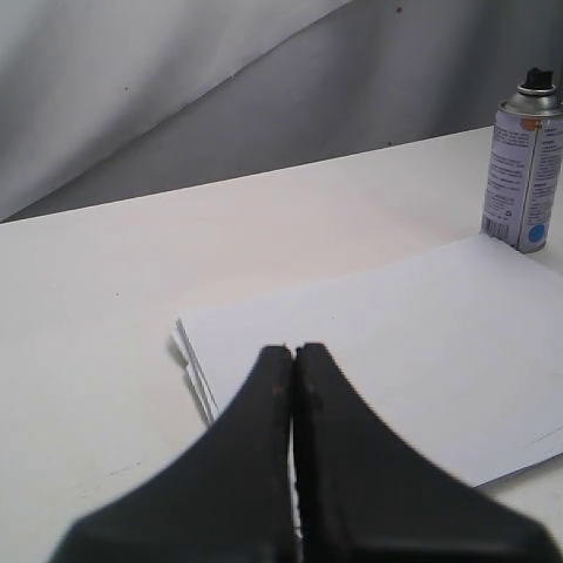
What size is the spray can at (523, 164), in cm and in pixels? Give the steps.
Real size ≈ 15.3 cm
Opposite edges: (509, 244), (541, 71)
Size in the image = √((541 − 509)² + (244 − 71)²) = 176 px
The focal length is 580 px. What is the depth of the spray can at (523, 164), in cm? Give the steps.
Depth = focal length × real size ÷ size in the image = 580 × 15.3 ÷ 176 = 50.4 cm
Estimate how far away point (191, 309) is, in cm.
48.7
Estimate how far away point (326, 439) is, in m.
0.080
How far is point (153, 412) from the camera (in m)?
0.385
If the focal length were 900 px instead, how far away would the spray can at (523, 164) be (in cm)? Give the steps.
Depth = focal length × real size ÷ size in the image = 900 × 15.3 ÷ 176 = 78.2 cm
